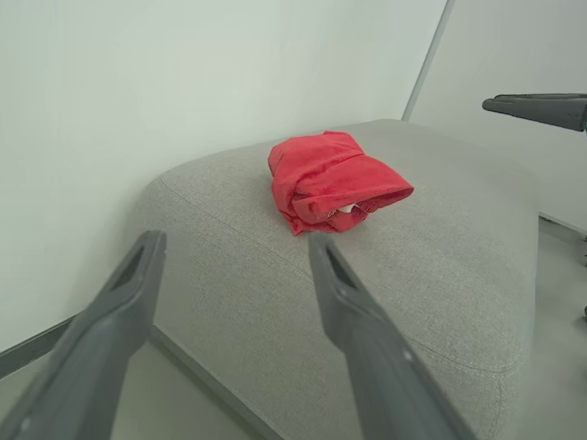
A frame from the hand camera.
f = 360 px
Tell me the distance between the camera and the spot at column 425, row 60. No need to be exact.
roughly 1.6 m
What's the difference between how far the spot at column 443, row 65 is and how far the spot at column 386, row 260 is from the camera? No need to be exact.
roughly 1.1 m
how far the spot at column 386, row 260 from the spot at column 470, row 2
No need to be exact.
roughly 1.4 m
